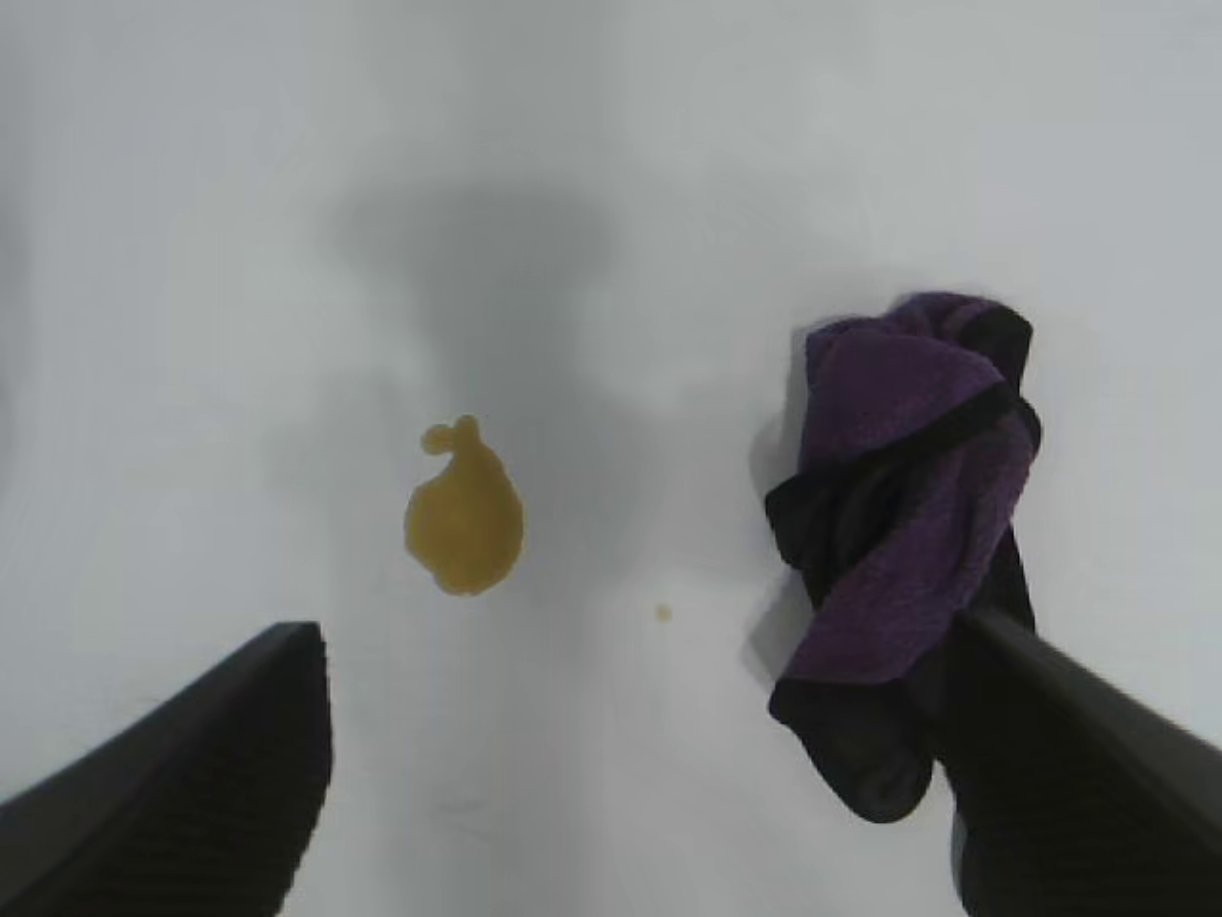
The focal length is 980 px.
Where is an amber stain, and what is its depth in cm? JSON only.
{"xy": [464, 526], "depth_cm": 32.2}
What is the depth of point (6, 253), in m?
0.394
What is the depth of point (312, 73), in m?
0.355
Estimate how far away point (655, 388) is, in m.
0.304
